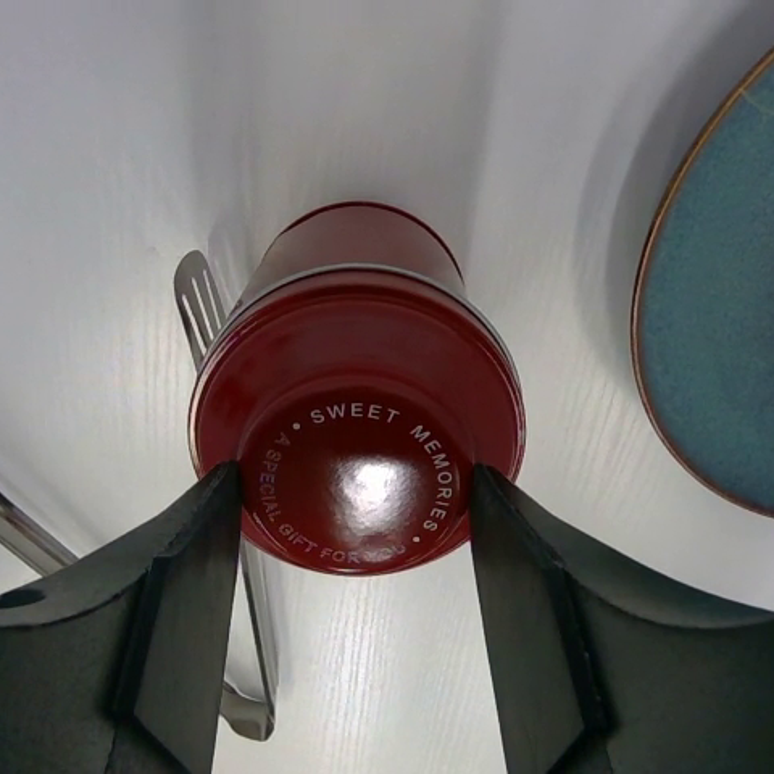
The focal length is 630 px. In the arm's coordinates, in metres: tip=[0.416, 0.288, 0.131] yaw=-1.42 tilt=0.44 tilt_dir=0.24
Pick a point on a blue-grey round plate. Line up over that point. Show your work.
Blue-grey round plate: pixel (753, 294)
Spot straight below the gripper: (357, 476)
Error right in the picture ~ 0.146 m
Error up in the picture ~ 0.013 m
Picture right, in the arm's axes = (cos(yaw), sin(yaw)) = (cos(-1.42), sin(-1.42)) = (0.150, -0.989)
Picture up, in the arm's axes = (-sin(yaw), cos(yaw)) = (0.989, 0.150)
Move = error right * picture right + error up * picture up = 0.146 * (0.150, -0.989) + 0.013 * (0.989, 0.150) = (0.035, -0.142) m
New position = tip + move = (0.416, 0.288) + (0.035, -0.142) = (0.451, 0.146) m
Length of the move = sqrt(0.035**2 + (-0.142)**2) = 0.146 m
Lined up before the move (within 0.02 m)? 0.146 >= 0.02, so no
